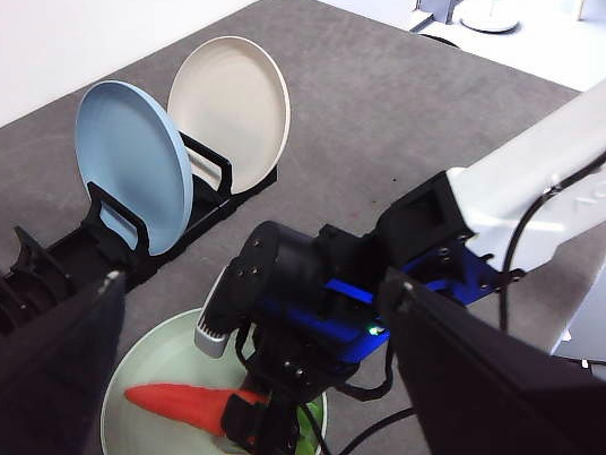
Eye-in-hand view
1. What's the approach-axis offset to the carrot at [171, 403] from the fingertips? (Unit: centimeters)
Approx. 25.5 centimeters.
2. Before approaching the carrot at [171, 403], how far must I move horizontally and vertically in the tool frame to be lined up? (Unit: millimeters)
Left: 75 millimeters; down: 279 millimeters.
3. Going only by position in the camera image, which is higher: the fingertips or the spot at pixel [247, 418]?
The fingertips.
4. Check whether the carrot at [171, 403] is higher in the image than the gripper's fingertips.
No.
